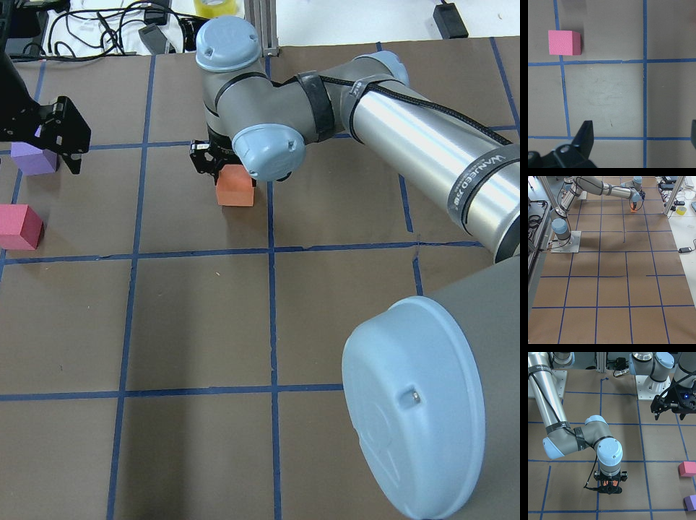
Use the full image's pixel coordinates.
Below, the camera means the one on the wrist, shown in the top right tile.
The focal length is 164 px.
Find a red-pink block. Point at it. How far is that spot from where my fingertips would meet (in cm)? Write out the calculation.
Where the fingertips would meet: at (641, 123), depth ≈ 15.9 cm
Red-pink block: at (564, 43), depth ≈ 40.1 cm
Forward = object depth − fingertip depth = 40.1 − 15.9 = 24.2 cm
Right of the fingertips ≈ -17.3 cm
Down from the fingertips ≈ -13.8 cm
Straight-line distance = √(forward² + right² + down²) = √(24.2² + (-17.3)² + (-13.8)²) = 32.8 cm
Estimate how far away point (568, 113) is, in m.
0.503
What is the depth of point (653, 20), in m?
0.434
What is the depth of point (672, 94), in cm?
47.2
